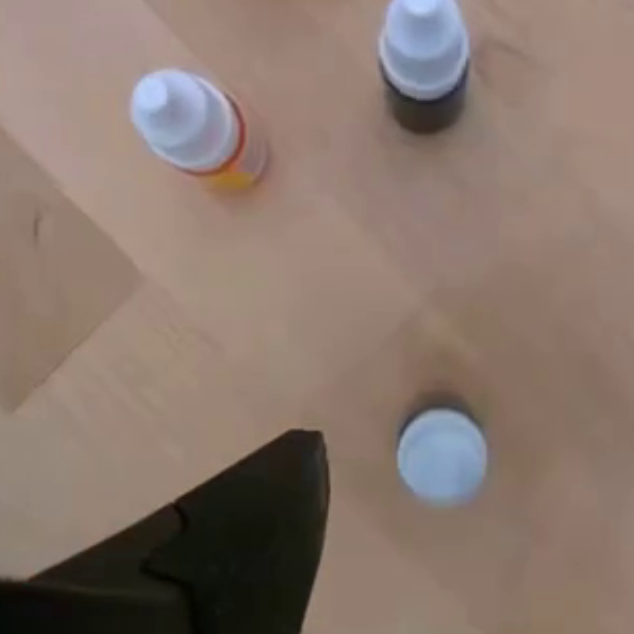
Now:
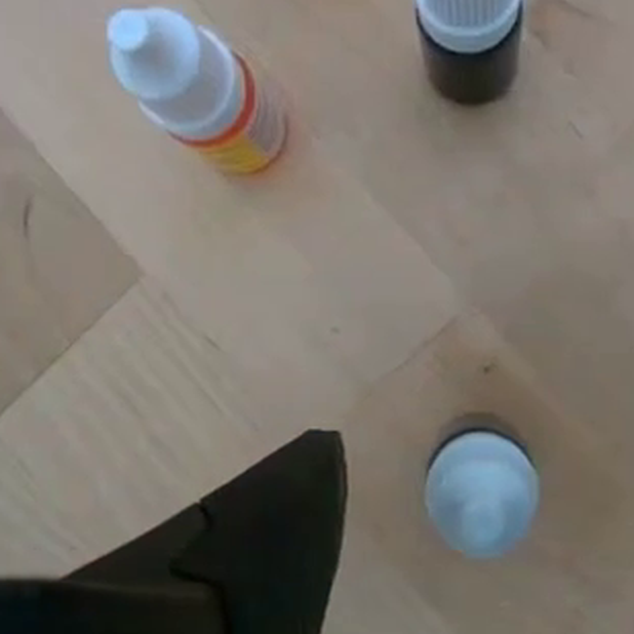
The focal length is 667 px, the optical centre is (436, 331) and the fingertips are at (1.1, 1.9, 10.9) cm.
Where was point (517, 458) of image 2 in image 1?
[470, 429]
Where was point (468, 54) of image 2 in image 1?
[425, 100]
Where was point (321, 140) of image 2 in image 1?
[297, 162]
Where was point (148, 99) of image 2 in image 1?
[163, 146]
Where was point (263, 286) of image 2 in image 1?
[251, 288]
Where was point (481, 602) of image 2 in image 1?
[444, 541]
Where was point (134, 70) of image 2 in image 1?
[152, 124]
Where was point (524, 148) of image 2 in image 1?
[471, 170]
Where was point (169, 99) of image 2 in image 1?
[180, 145]
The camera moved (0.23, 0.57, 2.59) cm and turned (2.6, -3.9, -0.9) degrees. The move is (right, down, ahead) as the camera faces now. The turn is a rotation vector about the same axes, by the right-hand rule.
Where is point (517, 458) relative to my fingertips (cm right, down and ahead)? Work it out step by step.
Same point in image 1: (470, 429)
Lens distortion: small
Without the rotation = (470, 429) rotated by (-2.6, 3.9, 0.9) degrees = (514, 462)
Parallax in y = 462 - 458 = 4 px, too small to triangulate
Estimated depth: about 11.2 cm
Right of the camera = (x - centre x) * depth / focal length = (517 - 436) * 11.2 / 667 = 1.4 cm
Down from the camera = (y - centre y) * depth / focal length = (458 - 331) * 11.2 / 667 = 2.1 cm
Offset = (right, down, depth) - fingertips = (1.4, 2.1, 11.2) - (1.1, 1.9, 10.9) = (0.3, 0.2, 0.3) cm
Would closing now pinch that exact spot? yes
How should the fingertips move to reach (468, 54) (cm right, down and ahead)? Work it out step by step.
Same point in image 1: (425, 100)
Lens distortion: small
Without the rotation = (425, 100) rotated by (-2.6, 3.9, 0.9) degrees = (474, 133)
Parallax in y = 133 - 54 = 79 px
Pixels from centre = 133 - 331 = -198 px
Depth = (focal length * move down - pixels from centre * move ahead) / parallax = (667 * 0.57 - (-198) * 2.59) / 79 = (380.19 - (-512.82)) / 79 = 893.01 / 79 = 11.3 cm
Right of the camera = (x - centre x) * depth / focal length = (468 - 436) * 11.3 / 667 = 0.5 cm
Down from the camera = (y - centre y) * depth / focal length = (54 - 331) * 11.3 / 667 = -4.7 cm
Offset = (right, down, depth) - fingertips = (0.5, -4.7, 11.3) - (1.1, 1.9, 10.9) = (-0.6, -6.6, 0.4) cm
Would closing now pinch that exact spot? no
